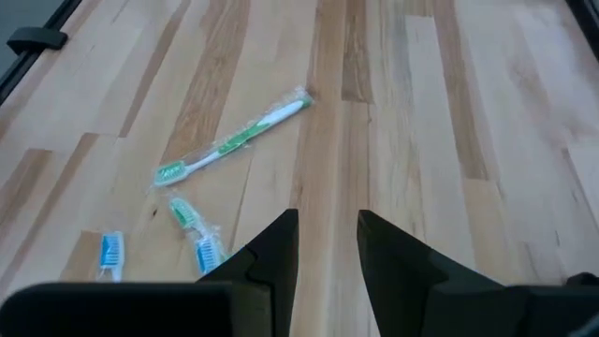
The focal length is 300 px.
[request] Pixel (414, 106) further away than pixel (294, 167)?
[A] No
[B] Yes
[reply] [B] Yes
[request] camera to pixel (129, 274) distance pls
[A] 11.8 centimeters
[B] 5.6 centimeters
[C] 24.9 centimeters
[D] 52.8 centimeters
[reply] [C] 24.9 centimeters
[request] What depth does the camera see pixel (309, 145) at?
[A] 50.8 centimeters
[B] 32.3 centimeters
[reply] [B] 32.3 centimeters
[request] I want to know how far pixel (335, 223) is from the camera.
[A] 54.6 centimeters
[B] 28.4 centimeters
[C] 104.9 centimeters
[reply] [B] 28.4 centimeters
[request] In this picture, how far from the camera is pixel (544, 201)?
[A] 31.0 centimeters
[B] 156.7 centimeters
[C] 53.2 centimeters
[D] 91.3 centimeters
[reply] [A] 31.0 centimeters
[request] distance camera pixel (314, 161)
[A] 160.6 centimeters
[B] 93.3 centimeters
[C] 54.2 centimeters
[D] 31.5 centimeters
[reply] [D] 31.5 centimeters
[request] What's the straight distance from pixel (309, 145) over to pixel (129, 274)?
[A] 13.8 centimeters
[B] 20.2 centimeters
[reply] [B] 20.2 centimeters
